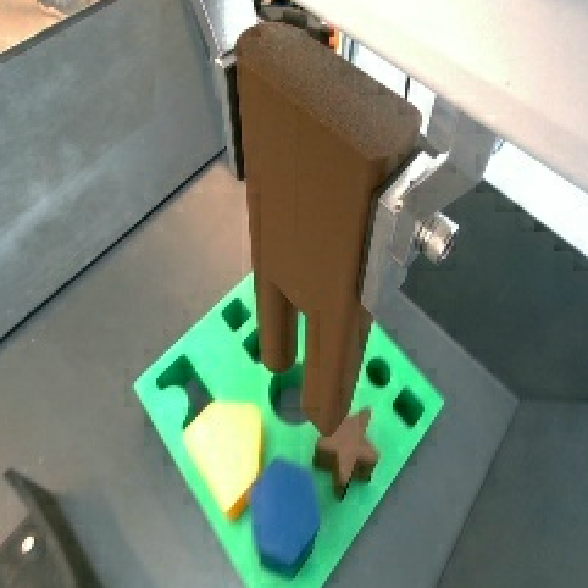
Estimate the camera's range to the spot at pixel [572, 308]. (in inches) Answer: 14.8
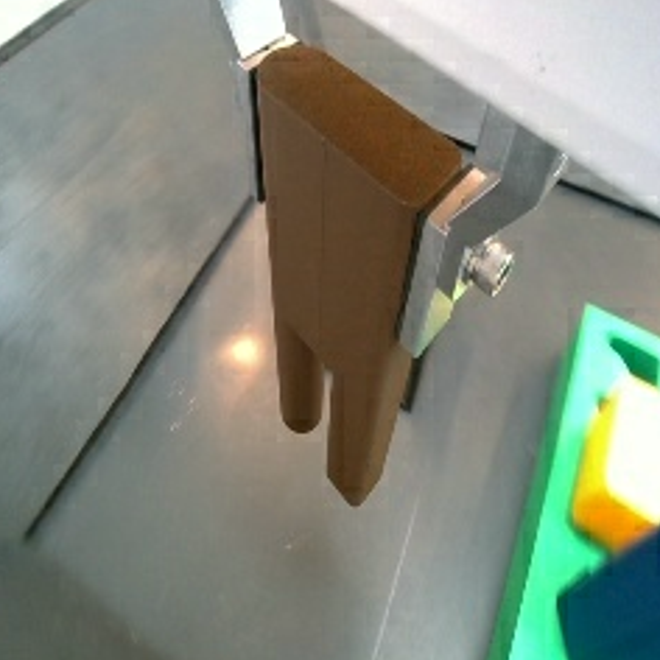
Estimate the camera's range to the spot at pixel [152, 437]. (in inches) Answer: 14.0
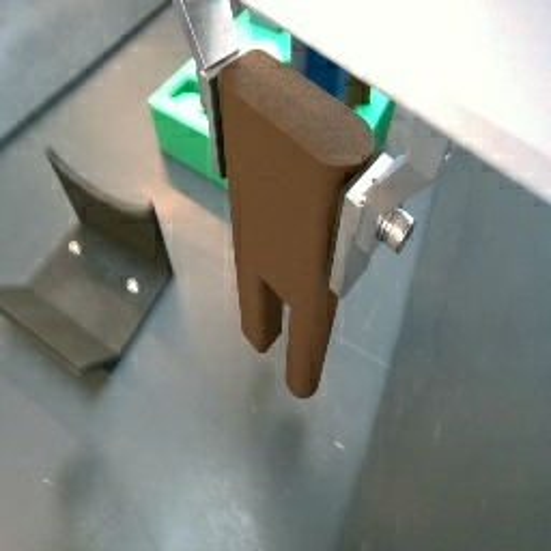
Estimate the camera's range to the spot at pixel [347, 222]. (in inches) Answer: 4.3
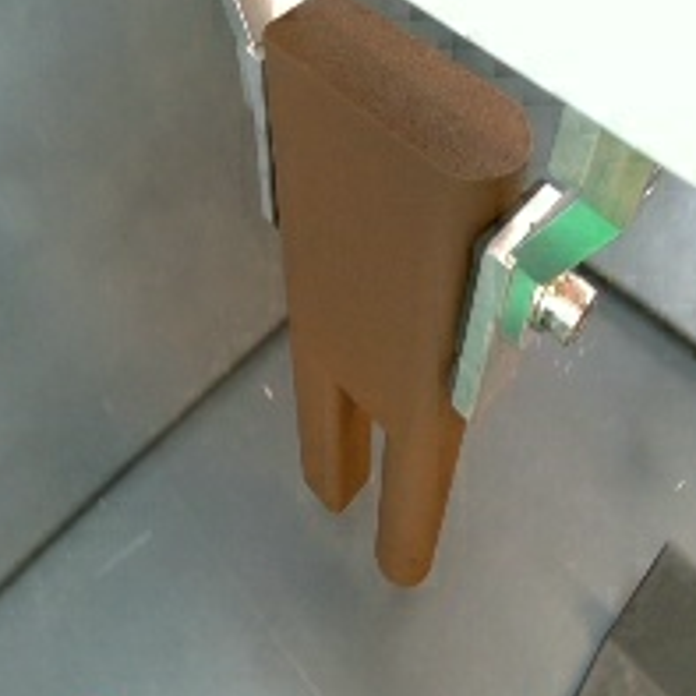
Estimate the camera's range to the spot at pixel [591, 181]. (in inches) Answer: 3.7
